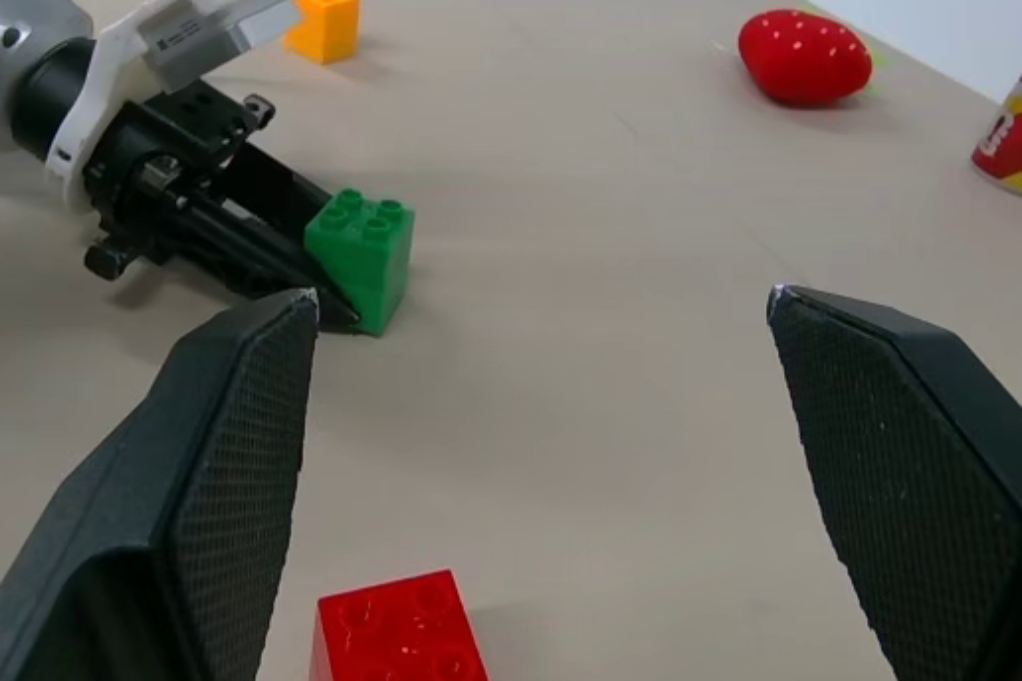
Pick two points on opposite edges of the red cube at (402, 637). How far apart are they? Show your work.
Real size ≈ 3.2 cm
Endpoints: (315, 637), (472, 637)
Size in the image = 472 - 315 = 157 px
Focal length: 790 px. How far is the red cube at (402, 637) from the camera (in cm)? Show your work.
Depth = focal length × real size / size in the image = 790 × 3.2 / 157 = 16.1 cm
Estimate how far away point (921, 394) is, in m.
0.071
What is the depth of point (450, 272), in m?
0.319
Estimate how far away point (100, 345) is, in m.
0.255
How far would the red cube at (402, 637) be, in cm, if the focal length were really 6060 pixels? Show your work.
Depth = focal length × real size / size in the image = 6060 × 3.2 / 157 = 123.5 cm
